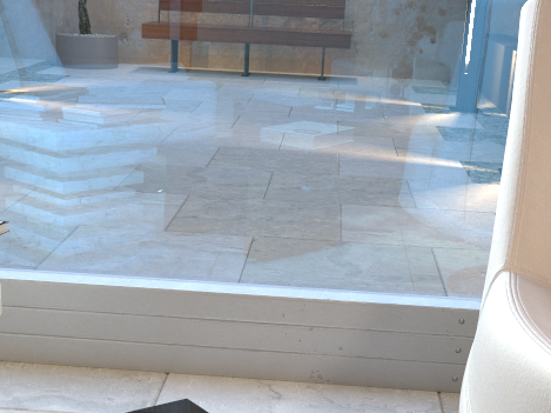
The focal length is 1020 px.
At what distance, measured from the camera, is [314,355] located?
2.59 m

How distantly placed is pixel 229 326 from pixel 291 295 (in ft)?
0.58

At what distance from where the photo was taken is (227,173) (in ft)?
8.41

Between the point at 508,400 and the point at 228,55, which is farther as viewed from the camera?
the point at 228,55

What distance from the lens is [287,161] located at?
2.55 meters

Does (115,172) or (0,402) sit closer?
(0,402)

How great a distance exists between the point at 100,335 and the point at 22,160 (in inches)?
18.9

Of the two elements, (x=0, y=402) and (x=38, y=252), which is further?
(x=38, y=252)

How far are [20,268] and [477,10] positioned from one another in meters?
1.30

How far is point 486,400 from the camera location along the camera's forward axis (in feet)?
5.06

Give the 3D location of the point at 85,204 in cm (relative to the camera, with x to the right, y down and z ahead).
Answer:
(-48, 0, 260)

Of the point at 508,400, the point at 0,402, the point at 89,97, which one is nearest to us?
the point at 508,400

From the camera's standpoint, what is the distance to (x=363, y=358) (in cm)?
258

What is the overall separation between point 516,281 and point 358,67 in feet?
2.88

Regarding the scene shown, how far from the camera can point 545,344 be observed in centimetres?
142

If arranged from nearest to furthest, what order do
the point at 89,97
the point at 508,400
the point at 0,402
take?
the point at 508,400
the point at 0,402
the point at 89,97

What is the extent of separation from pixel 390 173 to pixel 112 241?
0.72 meters

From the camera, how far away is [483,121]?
250 cm

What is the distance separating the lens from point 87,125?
256 cm

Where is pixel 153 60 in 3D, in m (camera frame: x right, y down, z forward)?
(-0.29, -0.34, 2.52)

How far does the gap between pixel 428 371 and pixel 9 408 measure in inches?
40.8

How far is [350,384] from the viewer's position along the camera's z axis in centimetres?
260

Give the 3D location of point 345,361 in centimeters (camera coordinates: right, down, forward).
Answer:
(18, 40, 258)
